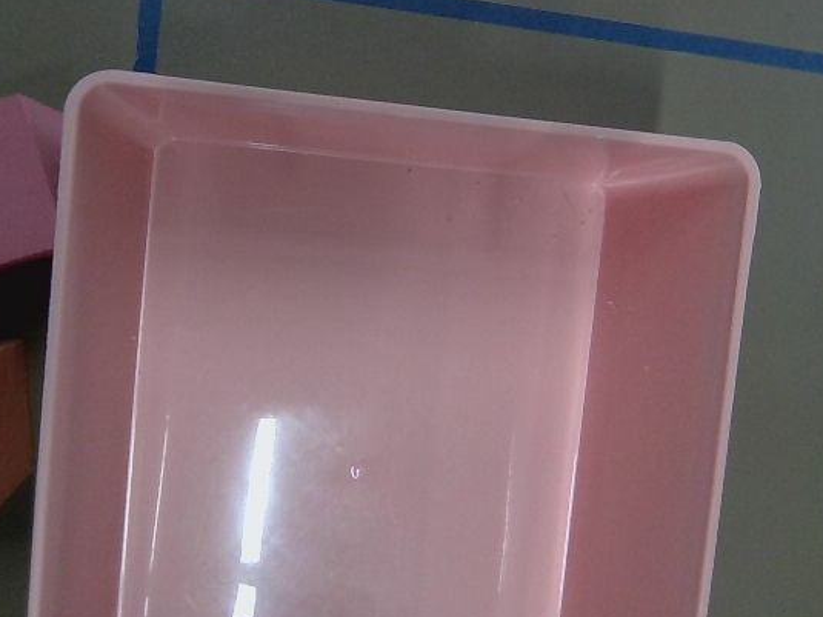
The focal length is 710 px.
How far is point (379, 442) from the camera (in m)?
0.354
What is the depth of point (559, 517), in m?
0.368
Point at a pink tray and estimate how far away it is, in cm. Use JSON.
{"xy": [391, 363], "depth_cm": 35.2}
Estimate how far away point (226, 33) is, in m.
0.335
